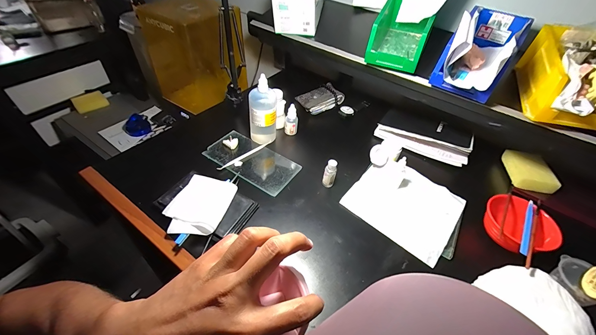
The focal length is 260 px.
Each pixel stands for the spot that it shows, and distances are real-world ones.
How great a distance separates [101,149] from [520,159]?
1202mm

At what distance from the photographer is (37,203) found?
50.61 inches

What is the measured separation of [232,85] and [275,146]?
19.8 centimetres

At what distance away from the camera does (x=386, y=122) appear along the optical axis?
64.9cm

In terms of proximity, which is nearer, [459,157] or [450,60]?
[450,60]

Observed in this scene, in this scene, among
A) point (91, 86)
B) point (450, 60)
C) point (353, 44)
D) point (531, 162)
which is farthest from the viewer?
point (91, 86)

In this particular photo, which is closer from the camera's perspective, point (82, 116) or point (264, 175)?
point (264, 175)

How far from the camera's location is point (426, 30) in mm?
463

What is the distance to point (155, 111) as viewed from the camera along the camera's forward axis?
946 millimetres

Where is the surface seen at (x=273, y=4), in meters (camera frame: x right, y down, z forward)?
(-0.053, -0.352, 0.565)

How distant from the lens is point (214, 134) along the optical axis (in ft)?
2.216

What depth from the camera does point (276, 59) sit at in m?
0.887

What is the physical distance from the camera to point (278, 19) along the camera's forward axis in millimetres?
596

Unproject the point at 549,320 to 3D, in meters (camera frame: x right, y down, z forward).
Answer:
(0.329, 0.201, 0.343)

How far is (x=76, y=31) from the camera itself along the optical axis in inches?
35.93

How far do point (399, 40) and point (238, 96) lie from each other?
0.423 metres

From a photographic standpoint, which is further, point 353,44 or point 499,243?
point 353,44

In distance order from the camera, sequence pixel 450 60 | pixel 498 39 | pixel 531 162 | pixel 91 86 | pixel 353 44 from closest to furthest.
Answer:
1. pixel 450 60
2. pixel 498 39
3. pixel 531 162
4. pixel 353 44
5. pixel 91 86

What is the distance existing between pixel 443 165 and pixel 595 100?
269mm

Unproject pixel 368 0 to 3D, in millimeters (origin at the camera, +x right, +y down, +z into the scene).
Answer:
(178, -425, 663)

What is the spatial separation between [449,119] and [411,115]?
0.095 m

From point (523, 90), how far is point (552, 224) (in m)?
0.238

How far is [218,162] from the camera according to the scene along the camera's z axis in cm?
55.5
